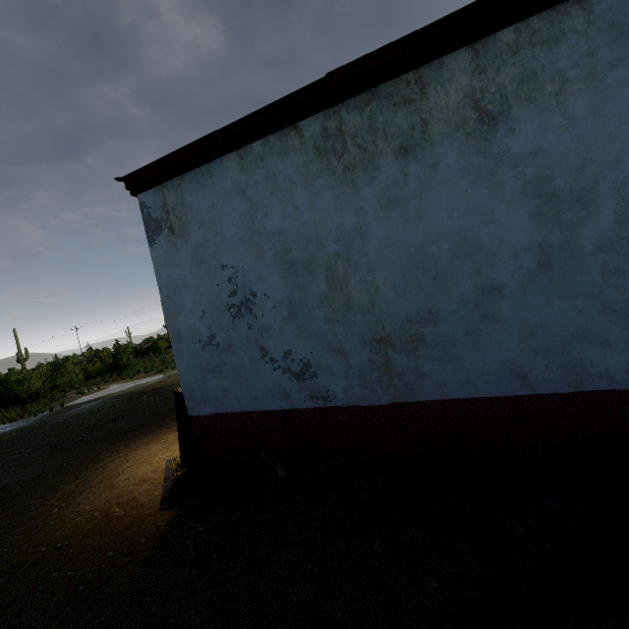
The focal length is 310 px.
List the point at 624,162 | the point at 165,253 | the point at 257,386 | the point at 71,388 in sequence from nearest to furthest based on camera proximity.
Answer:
the point at 624,162 < the point at 257,386 < the point at 165,253 < the point at 71,388

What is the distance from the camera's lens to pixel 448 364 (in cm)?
313

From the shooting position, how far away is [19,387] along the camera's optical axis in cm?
1792

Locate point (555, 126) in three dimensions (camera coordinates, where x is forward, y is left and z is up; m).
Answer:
(2.60, -1.99, 1.56)

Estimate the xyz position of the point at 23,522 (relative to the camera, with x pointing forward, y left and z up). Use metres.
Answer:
(4.32, 4.01, -2.86)

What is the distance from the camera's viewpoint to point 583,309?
2682 millimetres

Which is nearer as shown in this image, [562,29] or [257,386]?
[562,29]

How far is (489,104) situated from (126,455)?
296 inches

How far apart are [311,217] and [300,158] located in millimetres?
645

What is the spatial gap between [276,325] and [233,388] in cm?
110

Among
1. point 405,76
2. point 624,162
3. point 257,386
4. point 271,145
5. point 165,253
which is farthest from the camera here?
point 165,253

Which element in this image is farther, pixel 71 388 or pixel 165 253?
pixel 71 388

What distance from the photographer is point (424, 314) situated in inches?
124

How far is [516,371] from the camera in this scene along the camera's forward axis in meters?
2.92

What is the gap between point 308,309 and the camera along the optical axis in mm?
3621

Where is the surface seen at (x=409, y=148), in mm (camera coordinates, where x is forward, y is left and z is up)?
(3025, -912, 1593)

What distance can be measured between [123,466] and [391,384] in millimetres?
4963

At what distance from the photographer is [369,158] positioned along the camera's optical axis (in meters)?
3.17

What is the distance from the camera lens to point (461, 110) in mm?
2830

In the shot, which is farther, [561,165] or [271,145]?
[271,145]

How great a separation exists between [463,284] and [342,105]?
217cm

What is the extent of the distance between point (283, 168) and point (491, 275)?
2.44 m

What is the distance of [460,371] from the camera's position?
3102 millimetres
